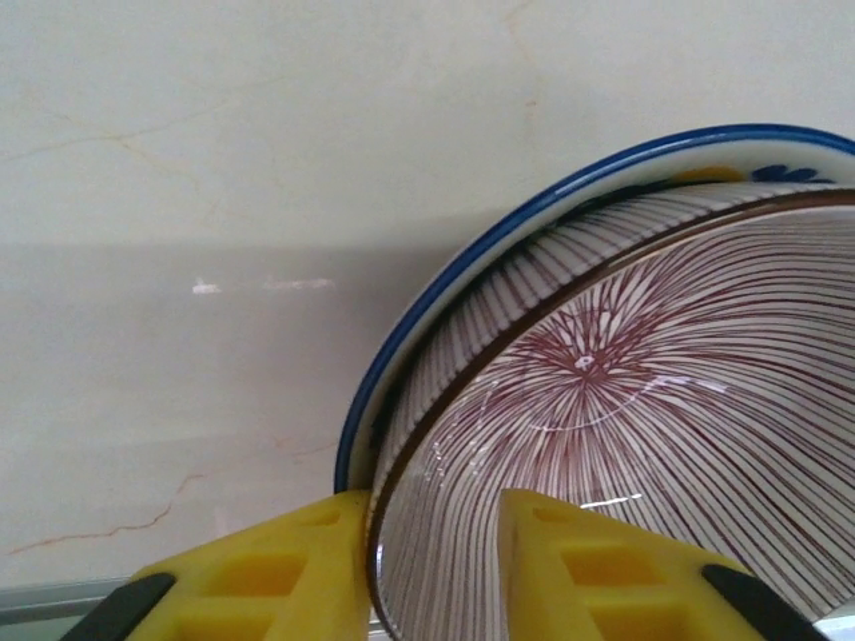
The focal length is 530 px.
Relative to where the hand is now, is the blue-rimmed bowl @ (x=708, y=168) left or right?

Easy: right.

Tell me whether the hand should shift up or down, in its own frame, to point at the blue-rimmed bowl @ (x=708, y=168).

Move the gripper up.

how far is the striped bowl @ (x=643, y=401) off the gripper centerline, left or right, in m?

Close to 0.05 meters to the right.

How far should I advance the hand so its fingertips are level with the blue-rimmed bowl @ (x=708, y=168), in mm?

The blue-rimmed bowl @ (x=708, y=168) is 12 millimeters ahead.

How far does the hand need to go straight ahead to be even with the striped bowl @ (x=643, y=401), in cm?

Roughly 4 centimeters.

